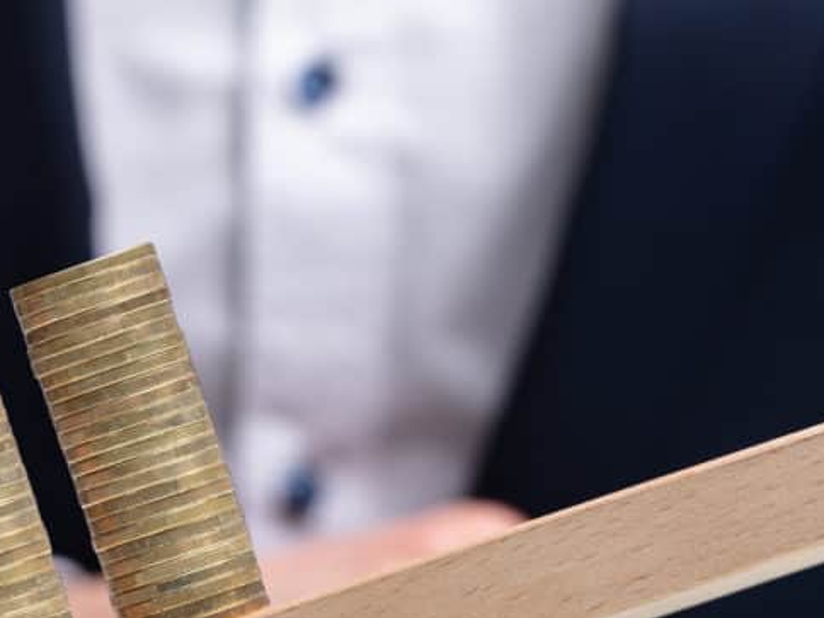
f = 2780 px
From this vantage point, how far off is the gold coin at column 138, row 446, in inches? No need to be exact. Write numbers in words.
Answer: Sixteen inches
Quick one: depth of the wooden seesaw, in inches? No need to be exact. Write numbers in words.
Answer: Sixteen inches
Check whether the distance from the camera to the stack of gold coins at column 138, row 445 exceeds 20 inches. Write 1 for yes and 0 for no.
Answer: 0
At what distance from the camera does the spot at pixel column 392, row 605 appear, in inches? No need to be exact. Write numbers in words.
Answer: Sixteen inches
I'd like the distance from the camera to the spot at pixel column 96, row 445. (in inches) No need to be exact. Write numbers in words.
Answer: Sixteen inches
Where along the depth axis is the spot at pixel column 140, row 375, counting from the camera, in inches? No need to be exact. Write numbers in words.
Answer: Sixteen inches
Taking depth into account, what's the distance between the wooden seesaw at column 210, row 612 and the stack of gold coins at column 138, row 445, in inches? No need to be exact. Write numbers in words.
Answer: One inch
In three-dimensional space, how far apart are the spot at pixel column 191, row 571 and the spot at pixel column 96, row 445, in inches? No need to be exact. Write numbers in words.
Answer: One inch
